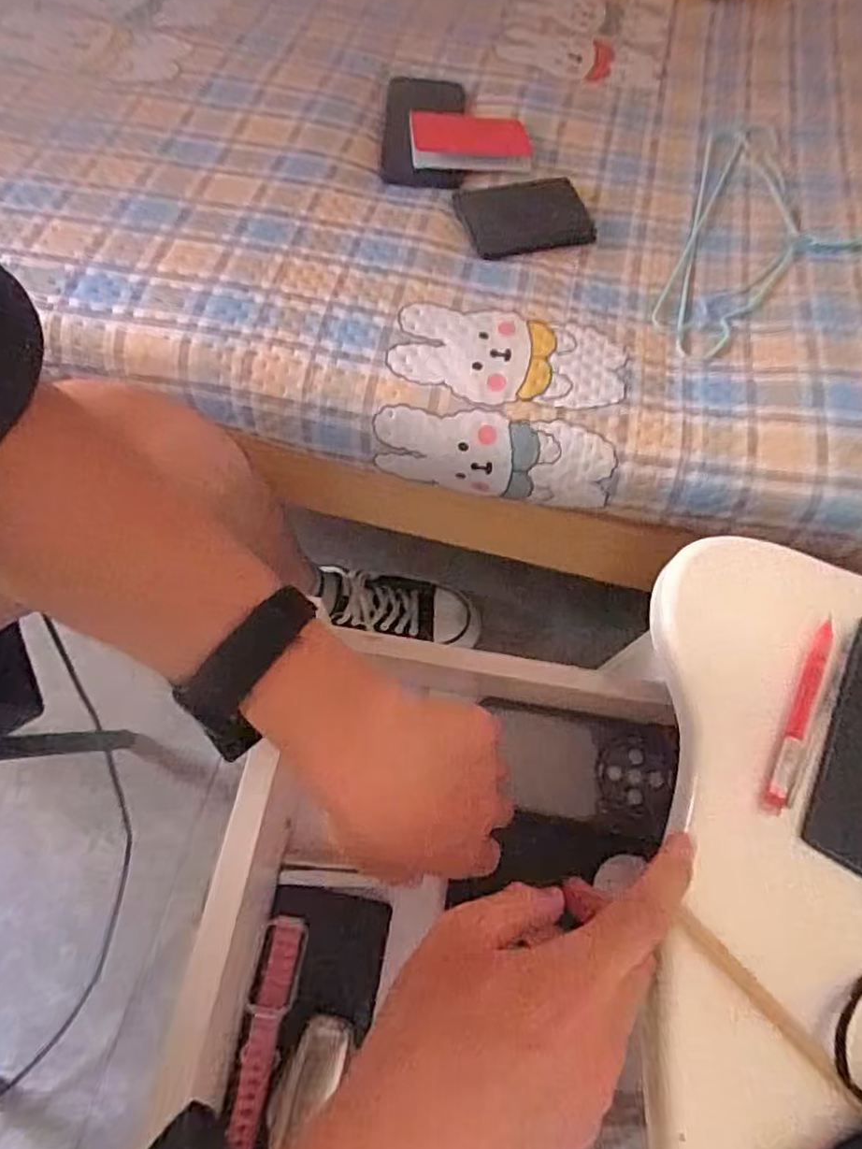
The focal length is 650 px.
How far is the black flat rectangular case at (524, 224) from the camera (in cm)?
57.5
